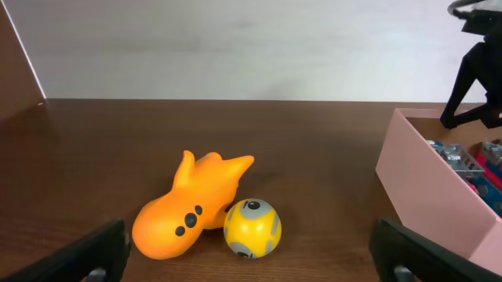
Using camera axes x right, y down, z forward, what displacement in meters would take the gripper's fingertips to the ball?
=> (0.001, 0.047, 0.144)
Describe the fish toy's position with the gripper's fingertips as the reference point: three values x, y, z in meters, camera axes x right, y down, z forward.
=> (-0.057, 0.032, 0.156)
